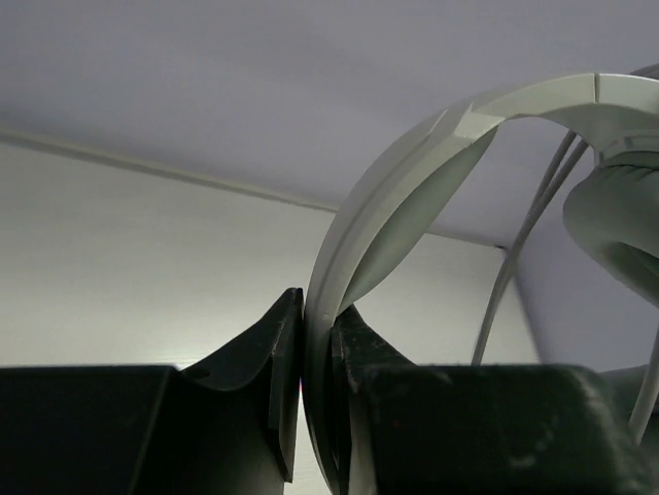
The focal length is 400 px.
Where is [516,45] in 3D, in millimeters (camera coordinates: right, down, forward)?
(229, -258, 496)

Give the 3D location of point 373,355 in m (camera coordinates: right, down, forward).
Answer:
(0.009, 0.022, 0.086)

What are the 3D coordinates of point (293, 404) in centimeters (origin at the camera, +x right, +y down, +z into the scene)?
(-1.1, 4.4, 11.6)

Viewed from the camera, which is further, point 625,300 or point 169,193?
point 625,300

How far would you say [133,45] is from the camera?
0.444m

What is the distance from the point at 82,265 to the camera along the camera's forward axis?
50.3 centimetres

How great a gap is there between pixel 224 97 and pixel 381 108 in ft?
0.698

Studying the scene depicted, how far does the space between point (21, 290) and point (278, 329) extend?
496 millimetres

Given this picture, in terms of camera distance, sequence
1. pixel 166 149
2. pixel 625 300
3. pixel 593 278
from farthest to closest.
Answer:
pixel 593 278, pixel 625 300, pixel 166 149

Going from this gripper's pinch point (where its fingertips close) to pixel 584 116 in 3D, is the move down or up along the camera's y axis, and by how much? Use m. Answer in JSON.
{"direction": "up", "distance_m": 0.056}

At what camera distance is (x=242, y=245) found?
0.633m

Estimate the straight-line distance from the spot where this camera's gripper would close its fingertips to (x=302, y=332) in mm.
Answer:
30

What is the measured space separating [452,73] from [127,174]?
0.480 m

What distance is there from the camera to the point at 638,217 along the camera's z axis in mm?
124

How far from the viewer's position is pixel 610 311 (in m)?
0.748

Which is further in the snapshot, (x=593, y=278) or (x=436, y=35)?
(x=593, y=278)

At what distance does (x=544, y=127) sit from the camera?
63.8 centimetres

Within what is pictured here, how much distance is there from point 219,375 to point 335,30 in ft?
1.542

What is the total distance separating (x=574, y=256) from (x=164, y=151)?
2.603 ft

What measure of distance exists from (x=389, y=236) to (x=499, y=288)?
84.1 cm

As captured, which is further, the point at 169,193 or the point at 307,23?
the point at 169,193

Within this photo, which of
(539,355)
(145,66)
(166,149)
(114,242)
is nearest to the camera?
(145,66)

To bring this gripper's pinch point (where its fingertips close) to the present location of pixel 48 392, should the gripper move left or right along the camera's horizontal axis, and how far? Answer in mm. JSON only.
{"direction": "left", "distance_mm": 17}

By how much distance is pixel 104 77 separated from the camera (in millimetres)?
474

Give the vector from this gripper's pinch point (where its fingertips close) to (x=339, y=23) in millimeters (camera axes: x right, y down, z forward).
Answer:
(13, -272, 296)

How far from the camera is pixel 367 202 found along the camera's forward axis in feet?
0.351

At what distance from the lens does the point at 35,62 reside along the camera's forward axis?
44.9 cm
